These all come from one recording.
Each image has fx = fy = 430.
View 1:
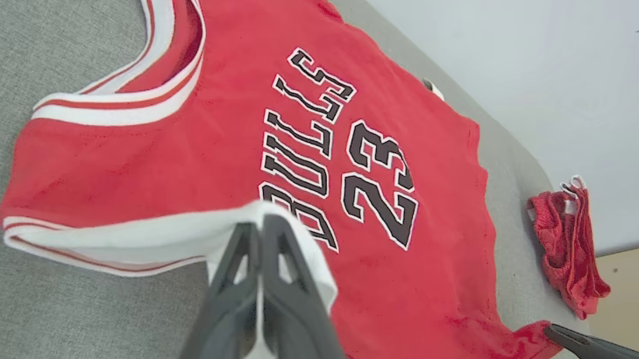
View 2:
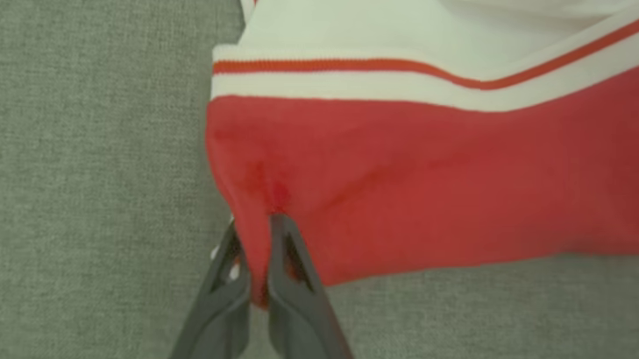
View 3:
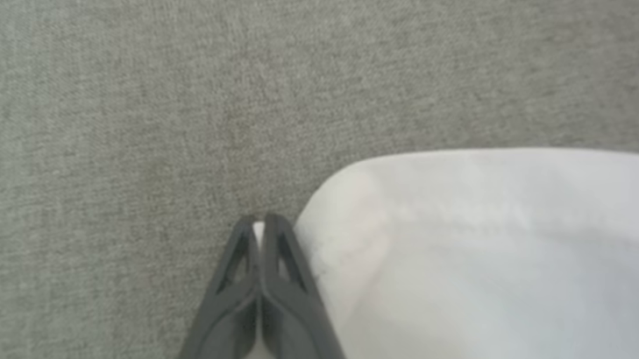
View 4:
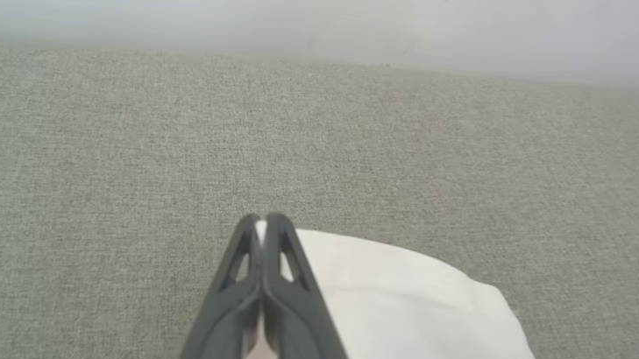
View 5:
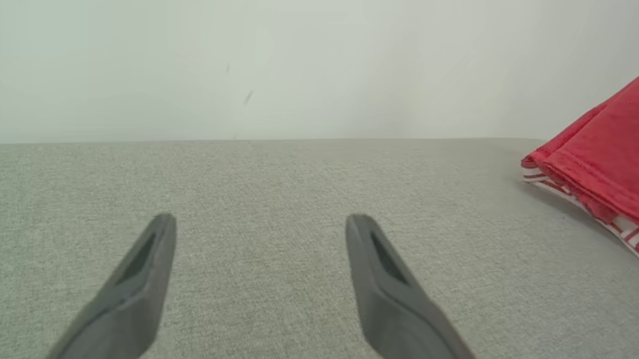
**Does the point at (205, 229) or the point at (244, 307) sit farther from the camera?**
Out of the point at (205, 229) and the point at (244, 307), the one further from the camera is the point at (205, 229).

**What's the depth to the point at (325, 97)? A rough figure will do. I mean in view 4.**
The point at (325, 97) is at a depth of 10 inches.

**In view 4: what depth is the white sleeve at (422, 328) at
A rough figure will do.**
The white sleeve at (422, 328) is at a depth of 6 inches.

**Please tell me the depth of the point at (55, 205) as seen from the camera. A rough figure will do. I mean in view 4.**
The distance between the lens and the point at (55, 205) is 6 inches.

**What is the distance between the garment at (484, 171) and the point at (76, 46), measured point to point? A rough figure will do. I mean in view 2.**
The distance of the garment at (484, 171) from the point at (76, 46) is about 5 inches.

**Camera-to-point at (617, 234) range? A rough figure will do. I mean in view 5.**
The distance between the lens and the point at (617, 234) is 15 inches.

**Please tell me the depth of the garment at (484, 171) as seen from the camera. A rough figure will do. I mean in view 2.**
The distance between the camera and the garment at (484, 171) comes out to 5 inches.

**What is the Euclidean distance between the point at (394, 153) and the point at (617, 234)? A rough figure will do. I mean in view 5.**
The actual distance between the point at (394, 153) and the point at (617, 234) is close to 8 inches.

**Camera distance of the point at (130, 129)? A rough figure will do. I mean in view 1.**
The range from the camera to the point at (130, 129) is 8 inches.

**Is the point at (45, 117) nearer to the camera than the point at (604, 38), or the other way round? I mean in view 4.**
Looking at the point at (604, 38) and the point at (45, 117), what sits nearer the lens is the point at (45, 117).

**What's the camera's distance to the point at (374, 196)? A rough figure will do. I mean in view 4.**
The estimated depth of the point at (374, 196) from the camera is 8 inches.

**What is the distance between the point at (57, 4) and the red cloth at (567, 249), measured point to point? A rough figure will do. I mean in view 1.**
Taking depth into account, the point at (57, 4) and the red cloth at (567, 249) are 22 inches apart.

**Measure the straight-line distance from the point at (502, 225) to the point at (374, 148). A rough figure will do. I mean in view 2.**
Taking depth into account, the point at (502, 225) and the point at (374, 148) are 2 inches apart.

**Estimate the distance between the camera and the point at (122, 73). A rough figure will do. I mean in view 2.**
The photo places the point at (122, 73) at a depth of 5 inches.

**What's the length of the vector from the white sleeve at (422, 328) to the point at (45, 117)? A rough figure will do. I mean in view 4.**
The white sleeve at (422, 328) and the point at (45, 117) sit about 7 inches from each other.

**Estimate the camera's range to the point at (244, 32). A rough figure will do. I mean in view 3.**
The depth of the point at (244, 32) is 4 inches.

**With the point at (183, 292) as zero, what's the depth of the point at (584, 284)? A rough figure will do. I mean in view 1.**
The camera's distance to the point at (584, 284) is greater than its distance to the point at (183, 292) by 12 inches.

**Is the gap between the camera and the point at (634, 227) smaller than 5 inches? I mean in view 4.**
Nope.

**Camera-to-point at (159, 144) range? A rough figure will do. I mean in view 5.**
The camera sees the point at (159, 144) at a depth of 14 inches.

